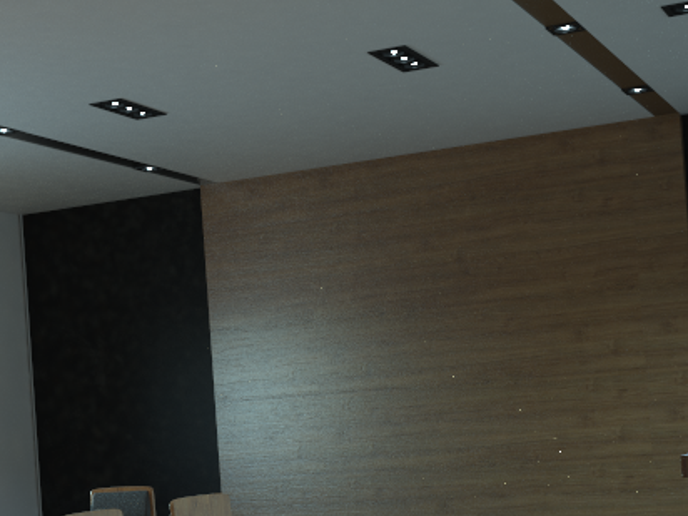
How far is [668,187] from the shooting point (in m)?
12.3

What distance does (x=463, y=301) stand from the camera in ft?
42.3

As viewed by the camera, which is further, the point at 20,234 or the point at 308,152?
the point at 20,234

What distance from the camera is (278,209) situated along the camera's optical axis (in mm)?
13644

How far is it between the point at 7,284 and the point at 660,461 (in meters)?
6.54

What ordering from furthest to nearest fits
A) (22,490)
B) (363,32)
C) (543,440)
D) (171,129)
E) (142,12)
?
(22,490)
(543,440)
(171,129)
(363,32)
(142,12)

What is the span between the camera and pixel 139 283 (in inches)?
562

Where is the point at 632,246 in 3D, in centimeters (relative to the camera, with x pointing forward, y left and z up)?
(1235, -237, 9)

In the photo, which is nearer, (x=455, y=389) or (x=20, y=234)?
(x=455, y=389)

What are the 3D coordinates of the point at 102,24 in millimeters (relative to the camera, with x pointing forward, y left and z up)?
(8433, 1359, 1306)

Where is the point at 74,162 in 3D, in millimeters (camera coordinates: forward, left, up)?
(12382, 2249, 788)

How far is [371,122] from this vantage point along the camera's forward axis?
11.7m

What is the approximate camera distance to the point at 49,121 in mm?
10755

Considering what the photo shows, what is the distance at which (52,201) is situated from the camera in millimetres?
14195

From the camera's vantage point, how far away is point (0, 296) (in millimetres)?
14405

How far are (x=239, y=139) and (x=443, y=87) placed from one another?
200 centimetres

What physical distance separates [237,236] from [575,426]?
11.8 feet

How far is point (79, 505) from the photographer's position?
1436 cm

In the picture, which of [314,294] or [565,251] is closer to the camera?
[565,251]

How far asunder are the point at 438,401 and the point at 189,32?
5.17 meters

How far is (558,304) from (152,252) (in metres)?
4.04

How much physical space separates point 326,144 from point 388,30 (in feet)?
11.3

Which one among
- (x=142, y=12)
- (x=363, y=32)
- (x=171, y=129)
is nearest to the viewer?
(x=142, y=12)
